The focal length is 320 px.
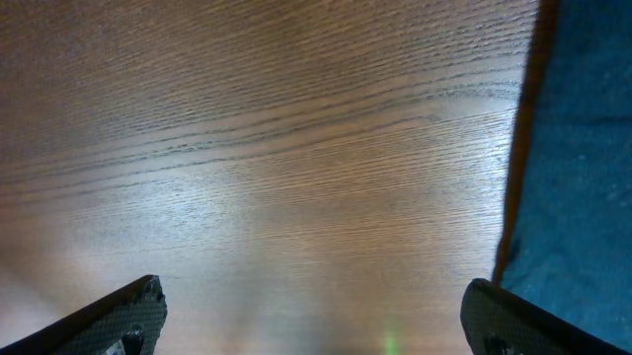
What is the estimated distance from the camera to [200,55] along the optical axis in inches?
6.44

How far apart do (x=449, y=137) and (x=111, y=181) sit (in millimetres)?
230

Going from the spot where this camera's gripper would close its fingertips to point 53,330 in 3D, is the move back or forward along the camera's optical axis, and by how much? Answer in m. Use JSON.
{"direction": "back", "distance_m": 0.034}

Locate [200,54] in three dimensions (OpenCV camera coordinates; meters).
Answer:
(-0.057, -0.062, 0.163)

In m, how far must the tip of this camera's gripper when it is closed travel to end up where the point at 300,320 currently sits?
0.240

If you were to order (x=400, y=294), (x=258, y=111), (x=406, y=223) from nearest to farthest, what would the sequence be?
1. (x=258, y=111)
2. (x=406, y=223)
3. (x=400, y=294)

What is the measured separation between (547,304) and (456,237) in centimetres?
9.0

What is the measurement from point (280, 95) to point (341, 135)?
0.039 meters

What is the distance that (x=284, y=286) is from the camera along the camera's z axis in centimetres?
27.8

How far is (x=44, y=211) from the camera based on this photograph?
269mm

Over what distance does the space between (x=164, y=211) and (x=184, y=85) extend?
111 millimetres

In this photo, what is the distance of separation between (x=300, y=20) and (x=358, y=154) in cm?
7.7

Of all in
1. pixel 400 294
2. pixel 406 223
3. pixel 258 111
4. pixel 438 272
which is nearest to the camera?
pixel 258 111

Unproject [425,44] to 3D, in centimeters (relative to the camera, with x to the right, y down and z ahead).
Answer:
(5.0, -5.9, 14.3)

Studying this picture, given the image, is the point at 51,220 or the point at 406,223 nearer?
the point at 406,223

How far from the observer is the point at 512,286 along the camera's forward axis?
22.5cm

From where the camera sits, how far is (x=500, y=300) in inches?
3.06

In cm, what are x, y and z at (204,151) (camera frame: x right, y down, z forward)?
(-6.8, -1.6, 20.1)

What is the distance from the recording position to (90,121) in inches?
7.92

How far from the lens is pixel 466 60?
0.144 meters

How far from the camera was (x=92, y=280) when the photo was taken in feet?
1.083

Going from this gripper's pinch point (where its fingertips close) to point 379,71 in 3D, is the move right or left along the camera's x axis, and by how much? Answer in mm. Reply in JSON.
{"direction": "right", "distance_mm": 32}

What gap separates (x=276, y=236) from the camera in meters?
0.239

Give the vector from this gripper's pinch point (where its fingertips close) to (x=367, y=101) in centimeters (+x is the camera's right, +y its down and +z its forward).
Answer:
(2.8, -7.3, 6.9)

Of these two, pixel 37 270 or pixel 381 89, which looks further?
pixel 37 270

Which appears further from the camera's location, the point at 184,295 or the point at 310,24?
the point at 184,295

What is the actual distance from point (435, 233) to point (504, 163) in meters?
0.063
